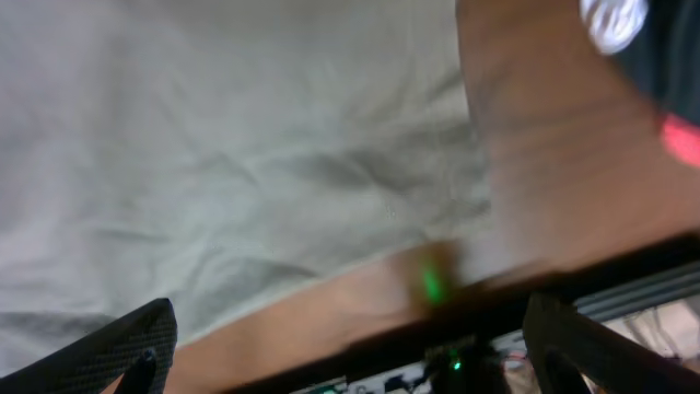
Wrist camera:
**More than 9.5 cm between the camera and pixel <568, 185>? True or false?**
true

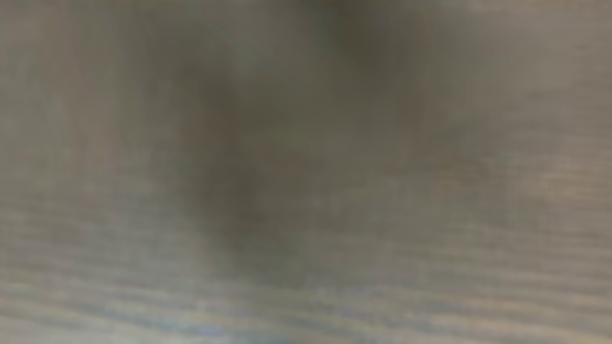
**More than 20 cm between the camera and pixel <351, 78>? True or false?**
true

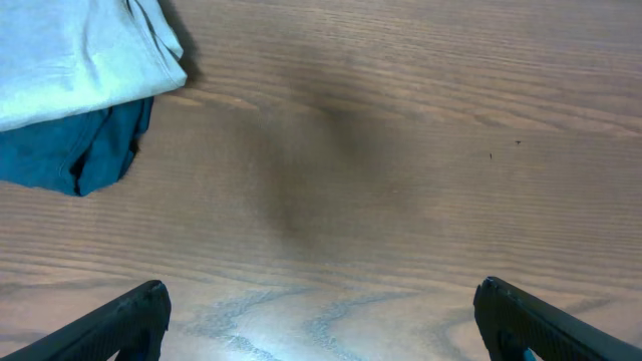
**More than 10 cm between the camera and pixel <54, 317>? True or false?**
true

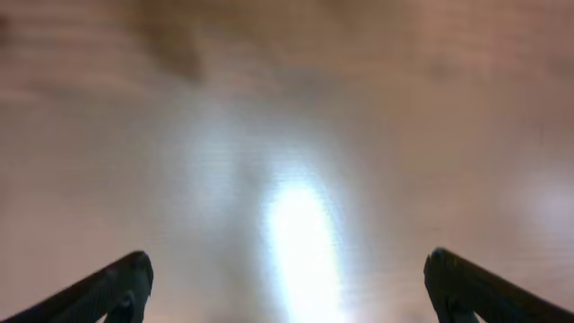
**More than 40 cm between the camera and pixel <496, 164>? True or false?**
false

